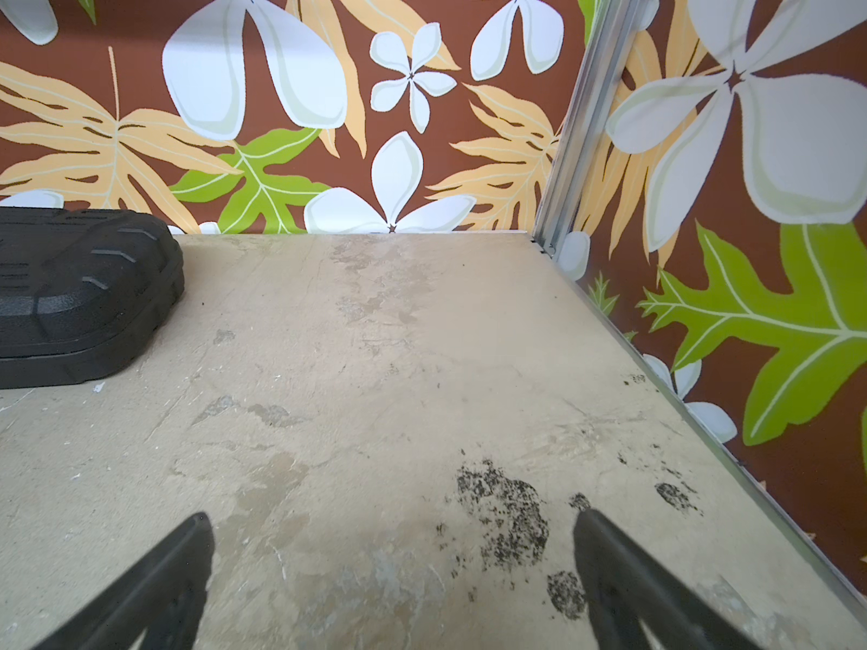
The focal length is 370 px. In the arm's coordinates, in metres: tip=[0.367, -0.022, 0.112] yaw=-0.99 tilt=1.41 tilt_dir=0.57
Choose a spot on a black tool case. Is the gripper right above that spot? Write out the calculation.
Black tool case: pixel (20, 296)
Where the gripper would land: below the picture
Error right in the picture ≈ -0.224 m
Error up in the picture ≈ 0.138 m
Picture right, in the arm's axes = (cos(yaw), sin(yaw)) = (cos(-0.99), sin(-0.99)) = (0.549, -0.836)
Picture up, in the arm's axes = (-sin(yaw), cos(yaw)) = (0.836, 0.549)
Move = error right * picture right + error up * picture up = -0.224 * (0.549, -0.836) + 0.138 * (0.836, 0.549) = (-0.008, 0.263) m
Target = tip + move = (0.367, -0.022) + (-0.008, 0.263) = (0.359, 0.241) m
Length of the move = sqrt((-0.008)^2 + 0.263^2) = 0.263 m
Lined up (within 0.02 m)? 0.263 >= 0.02, so no
